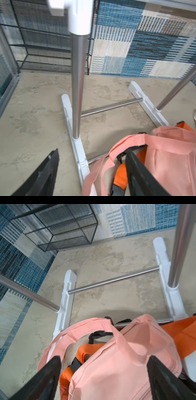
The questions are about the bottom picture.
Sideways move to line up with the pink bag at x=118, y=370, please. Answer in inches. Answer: right: 1.2 in
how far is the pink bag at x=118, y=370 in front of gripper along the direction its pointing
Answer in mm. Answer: 90 mm
